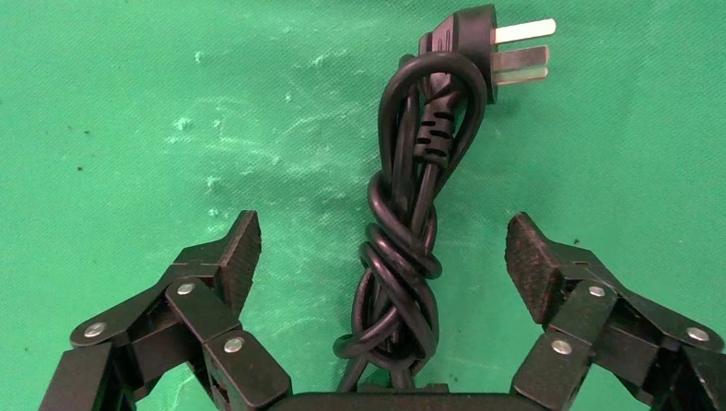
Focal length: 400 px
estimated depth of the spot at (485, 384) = 7.8 inches.
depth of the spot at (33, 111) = 7.3 inches.
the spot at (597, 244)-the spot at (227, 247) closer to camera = The spot at (227, 247).
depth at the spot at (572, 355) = 3.2 inches.
